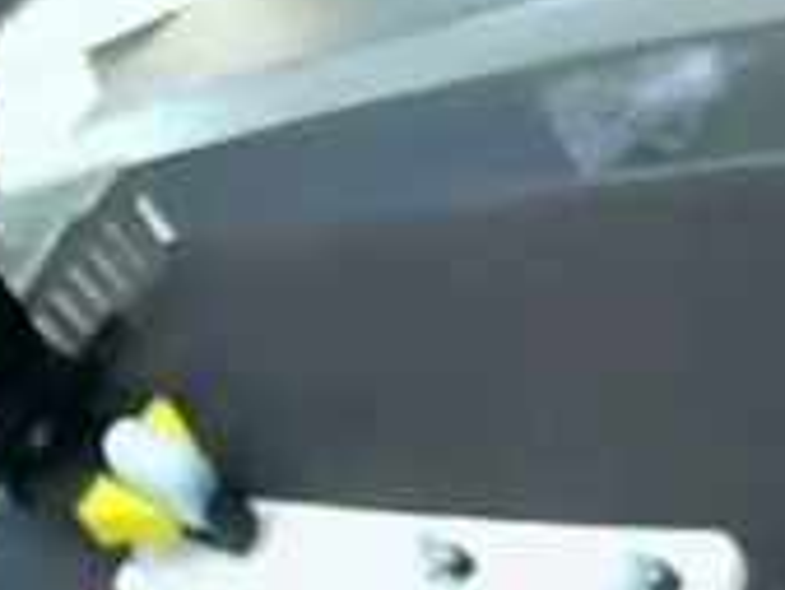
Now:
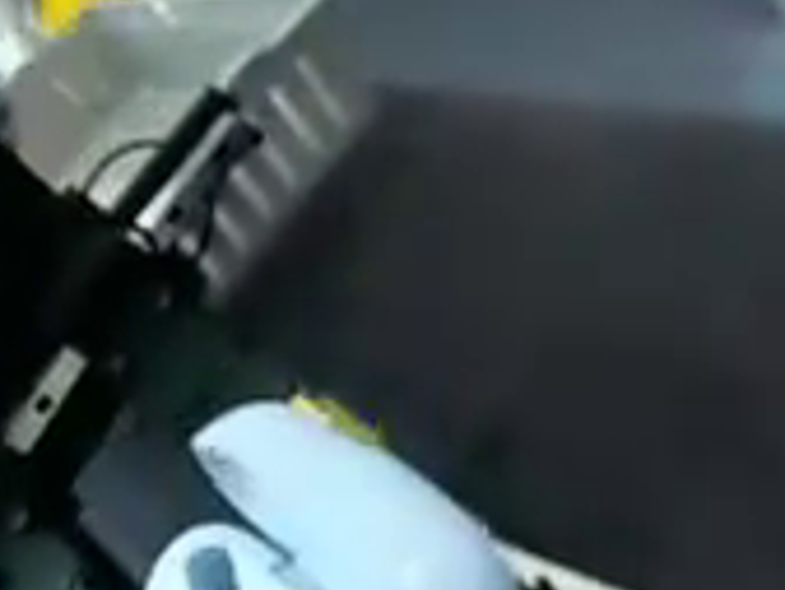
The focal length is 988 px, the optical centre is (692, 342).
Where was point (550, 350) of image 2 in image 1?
[277, 380]
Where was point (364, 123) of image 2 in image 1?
[170, 266]
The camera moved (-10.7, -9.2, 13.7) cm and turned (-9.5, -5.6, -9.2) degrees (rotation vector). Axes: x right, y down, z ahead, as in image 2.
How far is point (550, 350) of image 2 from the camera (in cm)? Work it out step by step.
In image 1: (277, 380)
Lens distortion: too large to triangulate
Estimated depth ≈ 34.0 cm
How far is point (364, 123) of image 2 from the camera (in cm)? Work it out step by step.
In image 1: (170, 266)
Lens distortion: too large to triangulate
Estimated depth ≈ 47.4 cm
